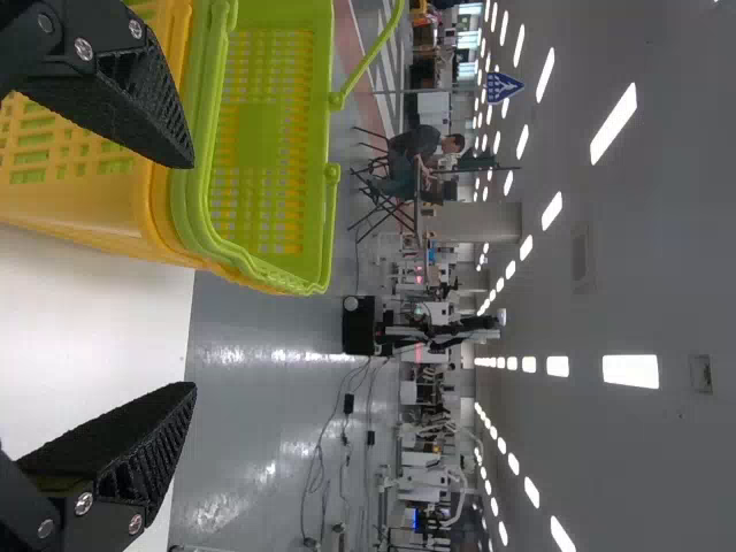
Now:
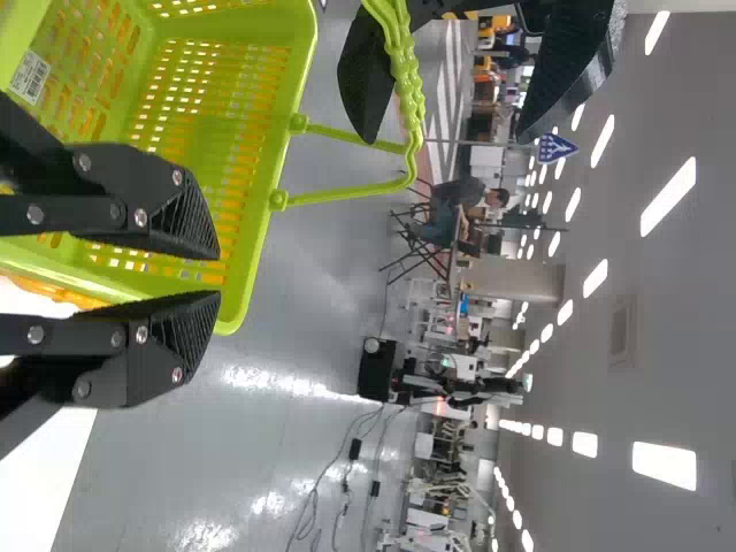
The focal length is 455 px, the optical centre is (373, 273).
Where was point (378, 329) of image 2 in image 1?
[354, 287]
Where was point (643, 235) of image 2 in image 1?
[593, 162]
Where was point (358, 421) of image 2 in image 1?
[347, 377]
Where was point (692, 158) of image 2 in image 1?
[633, 83]
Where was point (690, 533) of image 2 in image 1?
[656, 425]
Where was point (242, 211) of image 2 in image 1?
[303, 184]
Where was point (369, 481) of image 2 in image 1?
[364, 431]
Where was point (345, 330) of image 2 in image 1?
[324, 293]
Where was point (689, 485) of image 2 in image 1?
[653, 385]
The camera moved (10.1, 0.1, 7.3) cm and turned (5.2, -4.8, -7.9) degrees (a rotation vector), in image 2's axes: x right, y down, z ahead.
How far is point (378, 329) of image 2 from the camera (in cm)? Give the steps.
In image 1: (354, 287)
Lens distortion: small
Without the rotation = (354, 287) rotated by (-5.2, 4.8, 7.9) degrees = (387, 328)
Disparity in x = 387 - 378 = 9 px, too small to triangulate
Depth by eye ≈ 499.3 cm
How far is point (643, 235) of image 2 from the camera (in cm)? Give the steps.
In image 1: (593, 162)
Lens distortion: small
Without the rotation = (593, 162) rotated by (-5.2, 4.8, 7.9) degrees = (649, 235)
Disparity in x = 649 - 643 = 6 px, too small to triangulate
Depth by eye ≈ 485.1 cm
